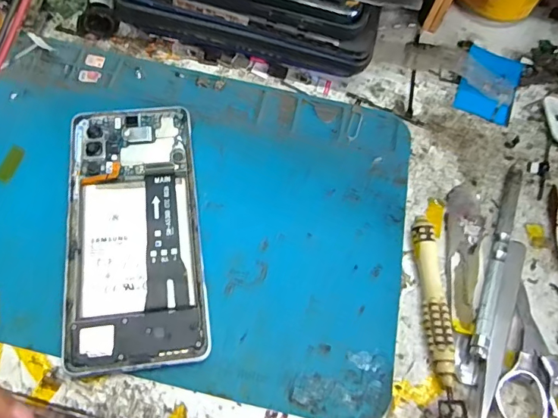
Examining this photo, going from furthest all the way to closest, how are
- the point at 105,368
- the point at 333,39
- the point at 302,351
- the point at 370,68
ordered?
the point at 370,68, the point at 333,39, the point at 302,351, the point at 105,368

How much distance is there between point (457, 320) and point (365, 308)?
0.050 m

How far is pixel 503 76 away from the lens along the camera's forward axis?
0.337 m

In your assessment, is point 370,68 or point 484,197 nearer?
point 484,197

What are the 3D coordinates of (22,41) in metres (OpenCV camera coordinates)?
(-0.181, -0.119, 0.309)

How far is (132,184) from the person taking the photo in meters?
0.262

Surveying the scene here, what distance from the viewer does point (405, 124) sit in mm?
314

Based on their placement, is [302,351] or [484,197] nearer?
[302,351]

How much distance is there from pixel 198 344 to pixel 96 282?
0.210 feet

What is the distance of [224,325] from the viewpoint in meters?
0.242

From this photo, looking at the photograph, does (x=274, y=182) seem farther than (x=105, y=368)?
Yes

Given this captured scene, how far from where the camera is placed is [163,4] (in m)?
0.285

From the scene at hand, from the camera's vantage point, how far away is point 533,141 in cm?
32.0

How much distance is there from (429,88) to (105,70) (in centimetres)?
22.9

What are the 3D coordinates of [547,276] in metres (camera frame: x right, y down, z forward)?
(0.159, 0.040, 0.278)

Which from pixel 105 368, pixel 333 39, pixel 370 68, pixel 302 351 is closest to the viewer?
pixel 105 368

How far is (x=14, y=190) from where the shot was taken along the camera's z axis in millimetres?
264

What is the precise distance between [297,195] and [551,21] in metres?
0.264

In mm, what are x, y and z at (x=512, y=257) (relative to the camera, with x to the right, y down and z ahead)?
(138, 28, 276)

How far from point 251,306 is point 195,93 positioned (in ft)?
0.490

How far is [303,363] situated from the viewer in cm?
23.9

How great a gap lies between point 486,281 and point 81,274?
8.84 inches

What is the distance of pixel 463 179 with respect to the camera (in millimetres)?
301
